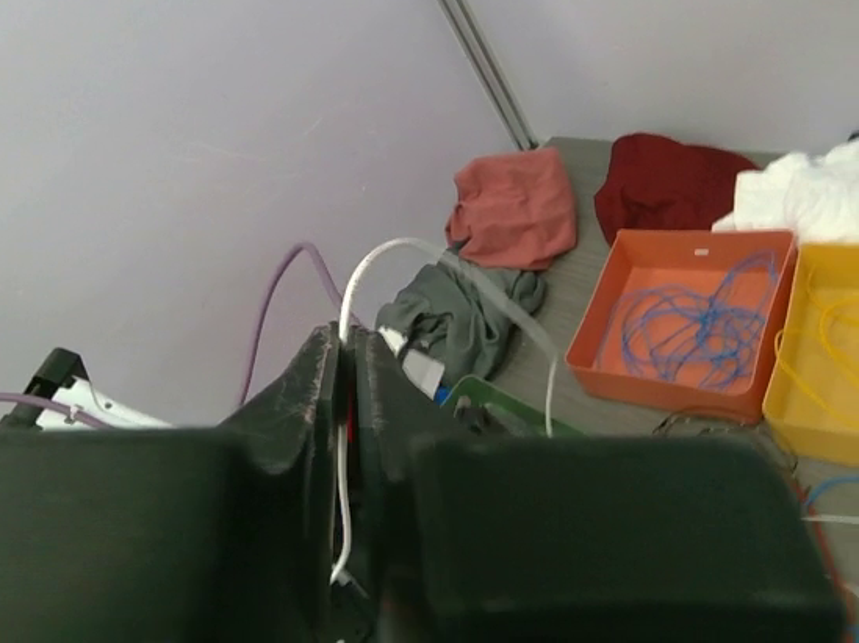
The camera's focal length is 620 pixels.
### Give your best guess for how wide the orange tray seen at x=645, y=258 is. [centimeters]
around 19.1 cm

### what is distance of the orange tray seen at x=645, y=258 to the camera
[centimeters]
around 74.9 cm

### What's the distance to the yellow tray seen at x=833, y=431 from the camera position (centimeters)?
around 47.8 cm

